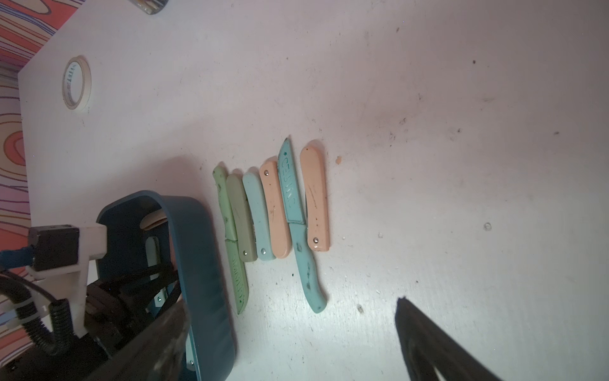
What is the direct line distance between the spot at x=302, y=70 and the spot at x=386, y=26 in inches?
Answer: 3.5 inches
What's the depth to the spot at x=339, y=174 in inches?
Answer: 8.5 inches
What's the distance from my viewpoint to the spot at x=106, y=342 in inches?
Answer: 7.6 inches
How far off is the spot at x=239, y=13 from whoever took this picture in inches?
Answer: 10.6 inches
